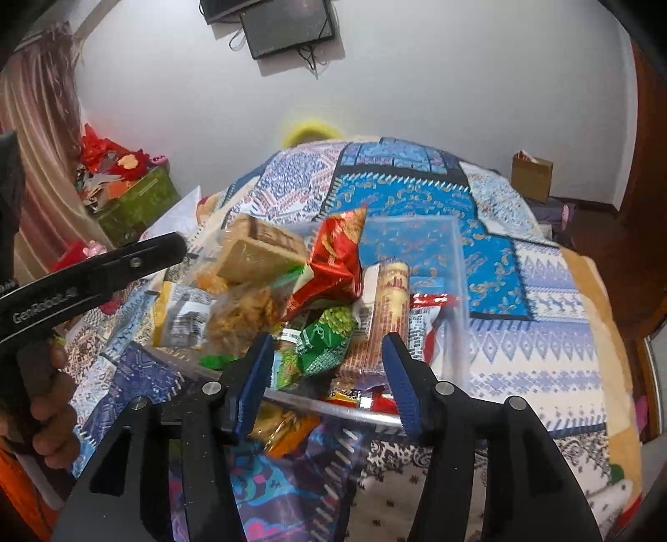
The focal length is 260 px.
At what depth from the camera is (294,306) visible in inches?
7.27

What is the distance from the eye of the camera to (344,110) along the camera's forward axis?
3.430ft

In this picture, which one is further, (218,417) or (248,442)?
(248,442)

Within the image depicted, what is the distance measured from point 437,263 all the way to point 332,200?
195 mm

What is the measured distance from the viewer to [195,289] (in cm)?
22.0

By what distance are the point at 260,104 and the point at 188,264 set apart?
109.4cm

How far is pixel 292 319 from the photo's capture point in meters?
0.198

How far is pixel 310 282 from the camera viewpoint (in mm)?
168

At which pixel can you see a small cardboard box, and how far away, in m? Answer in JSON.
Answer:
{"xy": [534, 175], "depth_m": 0.779}

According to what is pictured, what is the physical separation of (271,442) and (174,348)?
12.2 cm

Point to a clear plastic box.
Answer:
(455, 267)

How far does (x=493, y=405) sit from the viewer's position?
0.064m

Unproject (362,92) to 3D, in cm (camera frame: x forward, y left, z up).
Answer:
(96.2, -16.8, 85.0)

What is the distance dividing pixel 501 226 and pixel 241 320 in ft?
1.047

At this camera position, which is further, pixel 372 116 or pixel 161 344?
pixel 372 116

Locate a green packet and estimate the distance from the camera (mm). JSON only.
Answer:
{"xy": [327, 338], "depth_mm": 166}

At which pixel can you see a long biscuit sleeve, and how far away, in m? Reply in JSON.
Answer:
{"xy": [390, 300], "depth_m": 0.181}

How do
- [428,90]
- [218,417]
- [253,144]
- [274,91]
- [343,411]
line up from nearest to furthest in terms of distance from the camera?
[218,417] < [343,411] < [428,90] < [274,91] < [253,144]

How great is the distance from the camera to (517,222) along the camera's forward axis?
30.5 cm

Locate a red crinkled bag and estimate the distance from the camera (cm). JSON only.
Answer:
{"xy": [338, 259], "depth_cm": 17.3}

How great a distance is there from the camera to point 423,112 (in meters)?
0.974

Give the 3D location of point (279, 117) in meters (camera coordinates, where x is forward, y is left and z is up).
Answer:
(1.109, 0.232, 0.799)
